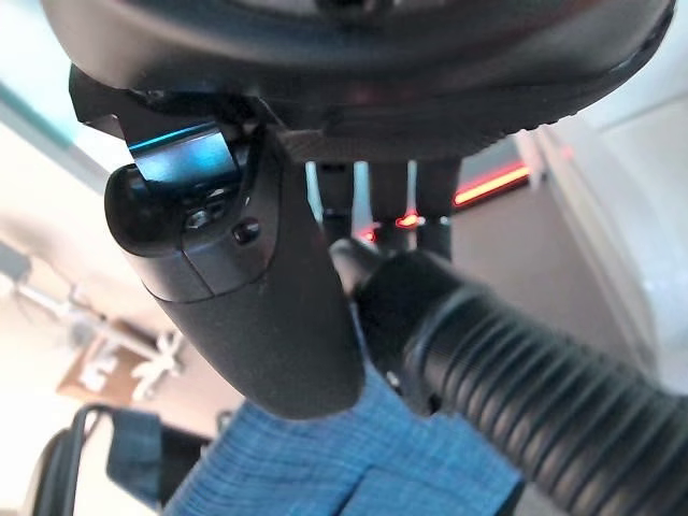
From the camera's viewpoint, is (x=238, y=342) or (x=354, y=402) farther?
(x=354, y=402)

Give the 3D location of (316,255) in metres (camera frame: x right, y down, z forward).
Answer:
(-0.006, -0.003, 0.075)

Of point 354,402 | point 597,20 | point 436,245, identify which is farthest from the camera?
point 436,245

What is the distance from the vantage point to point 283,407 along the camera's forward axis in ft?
0.295

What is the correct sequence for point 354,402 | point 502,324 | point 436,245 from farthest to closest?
1. point 436,245
2. point 354,402
3. point 502,324

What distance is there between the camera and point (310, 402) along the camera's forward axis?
0.092m

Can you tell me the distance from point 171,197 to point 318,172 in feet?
0.250

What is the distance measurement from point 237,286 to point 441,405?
55mm

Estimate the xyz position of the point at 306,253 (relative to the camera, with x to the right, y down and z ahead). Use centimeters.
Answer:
(-0.8, -0.3, 7.1)

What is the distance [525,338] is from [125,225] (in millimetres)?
78

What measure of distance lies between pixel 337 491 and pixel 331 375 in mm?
72

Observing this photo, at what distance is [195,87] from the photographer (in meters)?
0.048

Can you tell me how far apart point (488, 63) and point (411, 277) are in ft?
0.168

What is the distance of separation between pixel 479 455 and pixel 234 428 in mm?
116

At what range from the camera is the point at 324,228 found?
136mm

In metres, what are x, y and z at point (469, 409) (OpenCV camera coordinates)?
(0.026, 0.029, 0.066)

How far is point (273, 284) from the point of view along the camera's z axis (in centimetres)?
6.6

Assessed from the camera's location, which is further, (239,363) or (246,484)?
(246,484)

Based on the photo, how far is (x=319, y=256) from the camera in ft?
0.248

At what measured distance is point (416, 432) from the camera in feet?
0.449

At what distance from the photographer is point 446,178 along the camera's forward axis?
127 mm

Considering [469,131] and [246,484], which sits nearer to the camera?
[469,131]

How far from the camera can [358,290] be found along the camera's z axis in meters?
0.097
